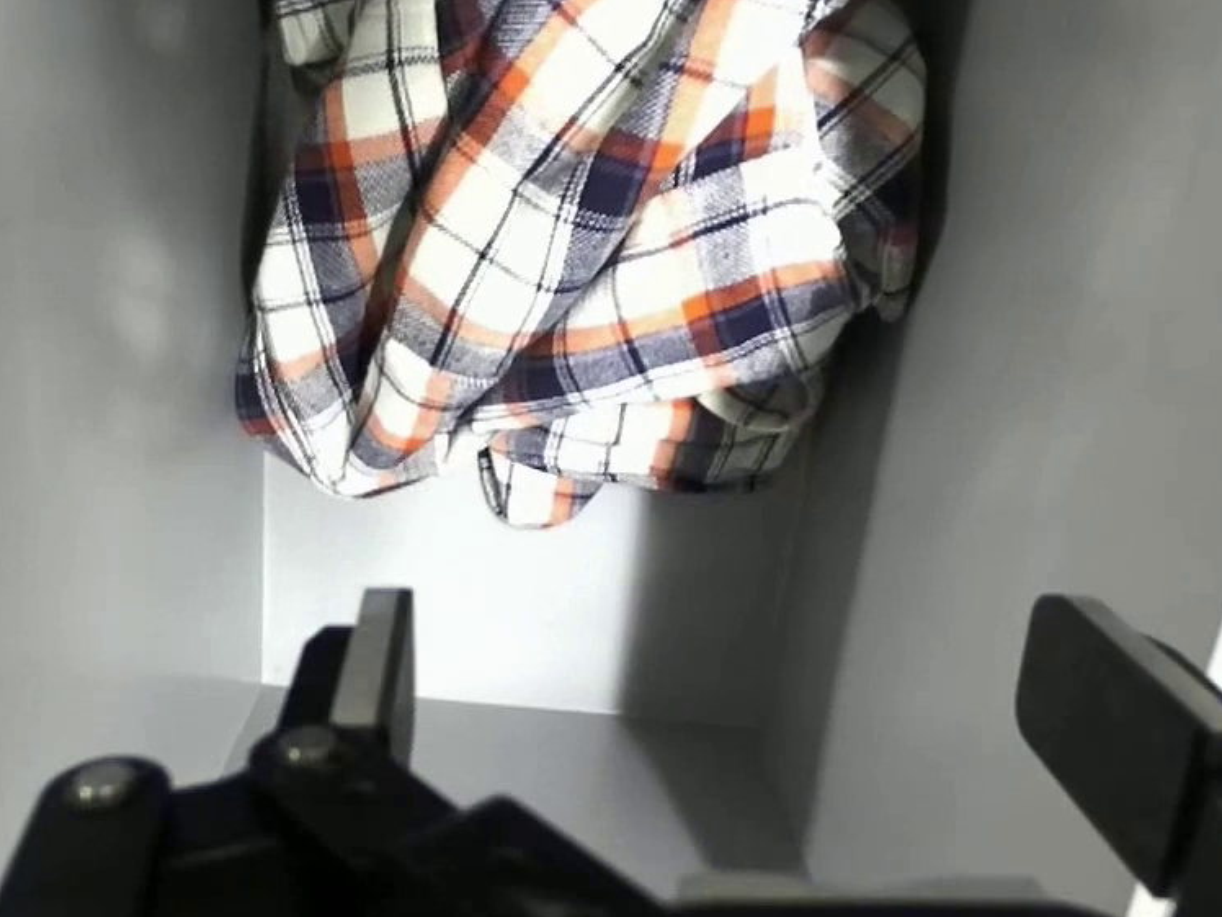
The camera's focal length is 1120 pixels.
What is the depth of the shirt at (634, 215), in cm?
53.7
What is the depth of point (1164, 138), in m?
0.355
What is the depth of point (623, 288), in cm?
52.8
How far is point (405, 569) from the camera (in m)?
0.769
